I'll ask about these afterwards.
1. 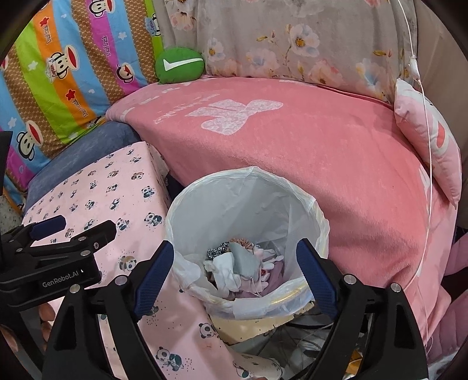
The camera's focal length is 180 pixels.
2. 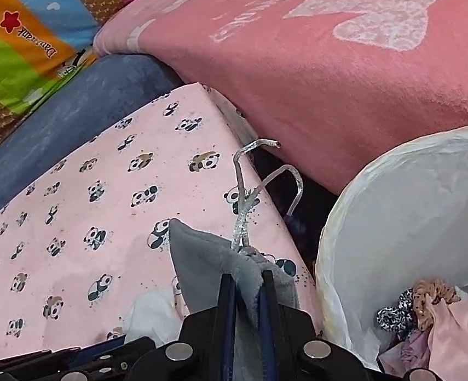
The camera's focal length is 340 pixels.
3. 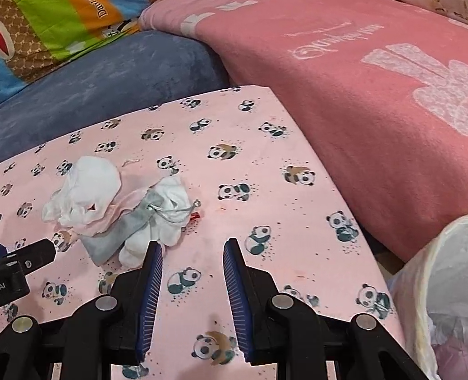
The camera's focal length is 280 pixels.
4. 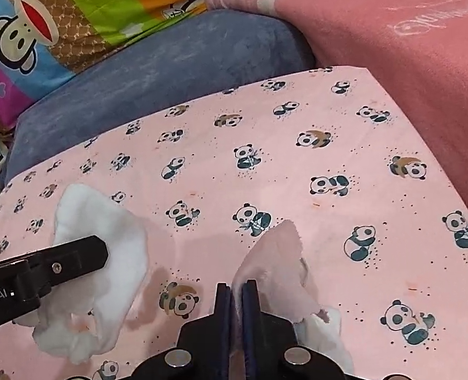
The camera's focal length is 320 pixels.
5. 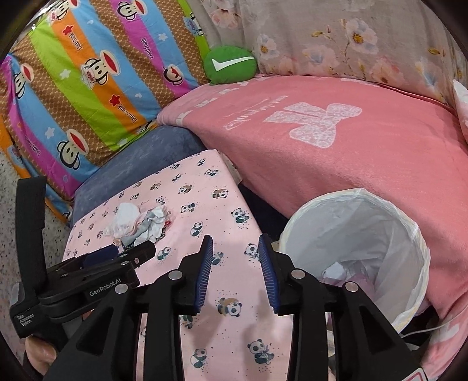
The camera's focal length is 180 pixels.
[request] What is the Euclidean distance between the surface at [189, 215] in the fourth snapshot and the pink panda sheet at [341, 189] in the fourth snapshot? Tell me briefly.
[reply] roughly 140 mm
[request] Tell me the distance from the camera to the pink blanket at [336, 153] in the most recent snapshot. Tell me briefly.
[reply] Maybe 305 mm.
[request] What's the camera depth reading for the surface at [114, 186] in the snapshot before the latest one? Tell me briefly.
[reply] Close to 377 mm.
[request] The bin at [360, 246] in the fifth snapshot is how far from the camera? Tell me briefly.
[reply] Somewhere near 320 mm.
